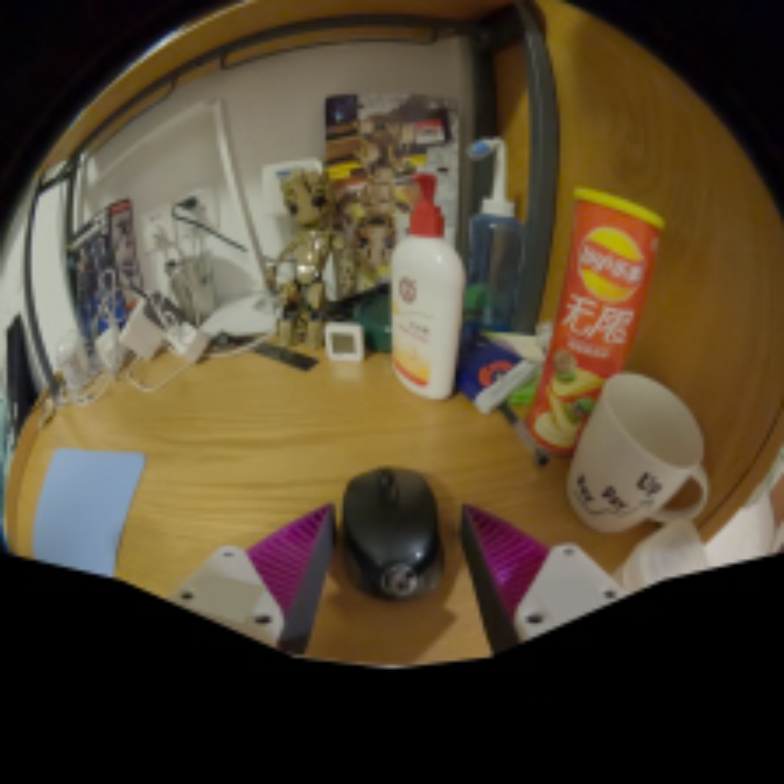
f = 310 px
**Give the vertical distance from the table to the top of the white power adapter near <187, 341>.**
42 mm.

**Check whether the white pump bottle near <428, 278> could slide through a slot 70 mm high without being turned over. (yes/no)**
No.

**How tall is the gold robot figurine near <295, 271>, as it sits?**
210 mm.

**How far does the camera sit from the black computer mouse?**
161 mm.

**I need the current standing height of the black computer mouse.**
41 mm.

